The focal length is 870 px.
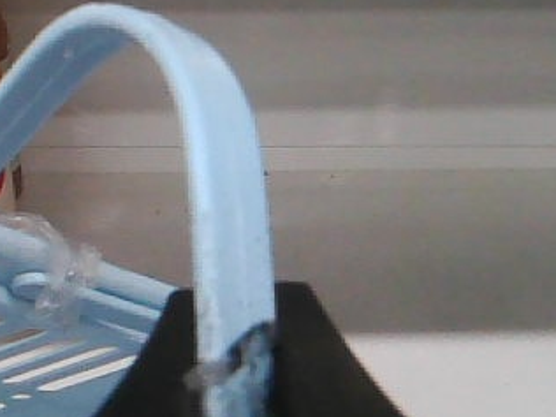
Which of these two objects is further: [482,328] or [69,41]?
[482,328]

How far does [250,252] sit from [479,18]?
560 millimetres

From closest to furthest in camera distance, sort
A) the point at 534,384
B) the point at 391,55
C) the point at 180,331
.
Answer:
the point at 180,331, the point at 534,384, the point at 391,55

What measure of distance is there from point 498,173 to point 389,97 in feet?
0.343

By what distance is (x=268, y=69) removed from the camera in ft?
2.059

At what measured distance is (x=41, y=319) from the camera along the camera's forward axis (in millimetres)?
185

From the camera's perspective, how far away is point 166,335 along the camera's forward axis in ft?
0.370

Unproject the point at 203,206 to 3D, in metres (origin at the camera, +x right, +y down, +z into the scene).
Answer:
(-0.009, 0.000, 0.099)

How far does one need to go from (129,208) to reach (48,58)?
1.518ft

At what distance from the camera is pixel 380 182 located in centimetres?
65.3

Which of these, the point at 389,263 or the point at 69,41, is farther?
the point at 389,263

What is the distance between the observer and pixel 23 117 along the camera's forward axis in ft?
0.453

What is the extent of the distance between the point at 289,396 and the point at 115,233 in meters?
0.468

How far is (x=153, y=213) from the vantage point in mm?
581

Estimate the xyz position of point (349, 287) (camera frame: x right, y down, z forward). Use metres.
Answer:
(0.042, 0.046, 0.524)

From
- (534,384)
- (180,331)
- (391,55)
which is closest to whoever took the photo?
(180,331)

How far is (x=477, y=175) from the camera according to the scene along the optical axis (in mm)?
671

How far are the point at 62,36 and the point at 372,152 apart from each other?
55.7 centimetres

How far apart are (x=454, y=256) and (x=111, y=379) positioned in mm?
370

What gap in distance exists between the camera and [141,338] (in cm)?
22.8

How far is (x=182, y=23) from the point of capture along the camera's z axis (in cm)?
60.5

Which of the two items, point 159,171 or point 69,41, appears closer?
point 69,41

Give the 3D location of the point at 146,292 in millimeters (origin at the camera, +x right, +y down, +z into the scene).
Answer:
(-30, 19, 198)
